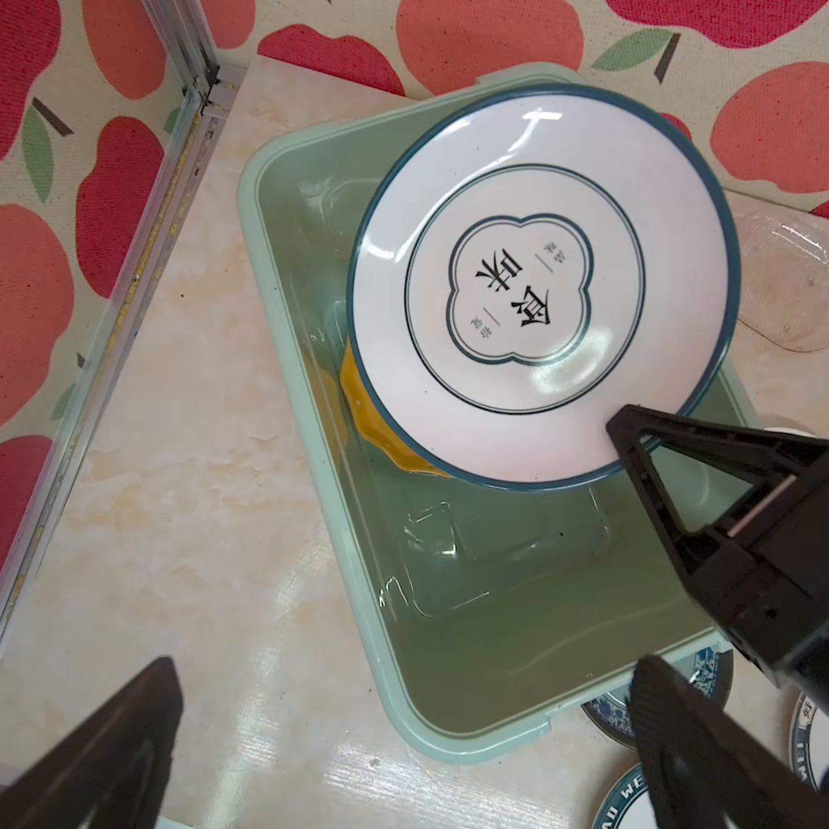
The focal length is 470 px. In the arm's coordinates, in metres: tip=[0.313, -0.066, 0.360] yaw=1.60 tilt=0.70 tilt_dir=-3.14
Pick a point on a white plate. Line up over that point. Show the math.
White plate: at (539, 291)
Where the gripper would land: (394, 564)
Gap right in the image ≈ 0.070 m
Gap up in the image ≈ 0.136 m
Image right, in the arm's axes = (cos(yaw), sin(yaw)) = (cos(1.60), sin(1.60)) = (-0.029, 1.000)
Image up, in the arm's axes = (-sin(yaw), cos(yaw)) = (-1.000, -0.029)
Move = gap right · image right + gap up · image up = 0.070 · (-0.029, 1.000) + 0.136 · (-1.000, -0.029) = (-0.138, 0.066) m
Target = tip + move = (0.313, -0.066) + (-0.138, 0.066) = (0.175, 0.000) m
Distance to move = √((-0.138)² + 0.066²) = 0.153 m
Lined up already (within 0.02 m)? 0.153 ≥ 0.02, so no
